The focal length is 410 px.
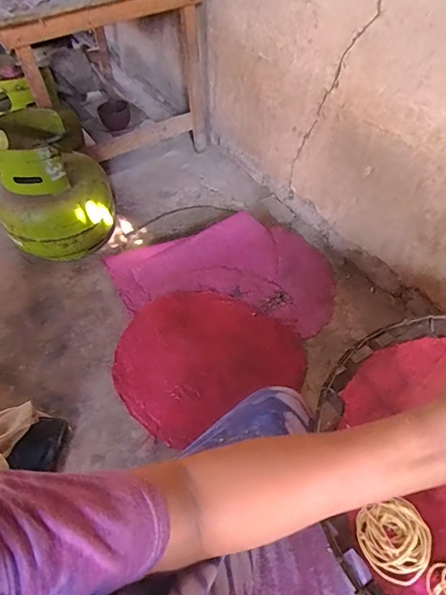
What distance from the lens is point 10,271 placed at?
1048mm

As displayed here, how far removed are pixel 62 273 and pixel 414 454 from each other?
35.49 inches

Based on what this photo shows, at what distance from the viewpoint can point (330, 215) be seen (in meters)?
1.01

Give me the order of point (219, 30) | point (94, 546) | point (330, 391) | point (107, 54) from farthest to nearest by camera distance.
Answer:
point (107, 54)
point (219, 30)
point (330, 391)
point (94, 546)

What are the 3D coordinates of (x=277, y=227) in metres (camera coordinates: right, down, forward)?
(0.140, -0.181, 1.085)

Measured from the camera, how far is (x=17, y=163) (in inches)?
34.43

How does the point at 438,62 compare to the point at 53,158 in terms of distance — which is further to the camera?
the point at 53,158

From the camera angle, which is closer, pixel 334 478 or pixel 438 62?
pixel 334 478

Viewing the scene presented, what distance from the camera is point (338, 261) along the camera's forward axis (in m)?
1.01

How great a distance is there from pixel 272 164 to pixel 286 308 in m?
0.46

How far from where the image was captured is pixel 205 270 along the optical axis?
98.8cm

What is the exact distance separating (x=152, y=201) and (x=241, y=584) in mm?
1081

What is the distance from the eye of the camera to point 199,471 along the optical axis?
34.3cm

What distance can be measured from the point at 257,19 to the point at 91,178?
0.52 meters

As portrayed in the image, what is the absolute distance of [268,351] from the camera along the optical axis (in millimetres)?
827

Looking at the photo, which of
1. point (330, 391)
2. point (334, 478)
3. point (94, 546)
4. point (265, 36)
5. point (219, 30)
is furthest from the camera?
point (219, 30)

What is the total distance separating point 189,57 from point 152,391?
0.97 m

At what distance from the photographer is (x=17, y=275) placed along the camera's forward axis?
104.4 centimetres

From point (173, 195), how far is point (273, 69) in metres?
0.46

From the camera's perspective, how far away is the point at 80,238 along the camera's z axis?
3.191 feet

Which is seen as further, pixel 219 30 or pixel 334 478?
pixel 219 30

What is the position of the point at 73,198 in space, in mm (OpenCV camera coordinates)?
(-335, -221, 924)

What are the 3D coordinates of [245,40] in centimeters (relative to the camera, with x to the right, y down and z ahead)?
(5.5, -62.6, 102.5)
